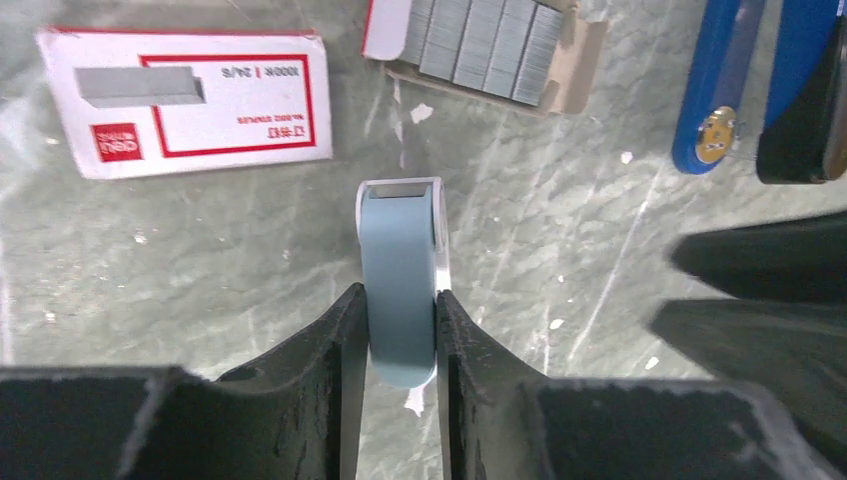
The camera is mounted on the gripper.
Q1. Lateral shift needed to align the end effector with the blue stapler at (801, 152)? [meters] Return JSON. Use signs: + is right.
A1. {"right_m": 0.162}

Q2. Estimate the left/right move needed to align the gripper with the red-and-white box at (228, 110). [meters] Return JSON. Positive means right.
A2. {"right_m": -0.050}

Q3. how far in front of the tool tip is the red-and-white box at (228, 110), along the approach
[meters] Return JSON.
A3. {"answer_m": 0.026}

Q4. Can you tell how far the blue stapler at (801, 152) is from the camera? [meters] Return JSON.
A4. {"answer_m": 0.176}

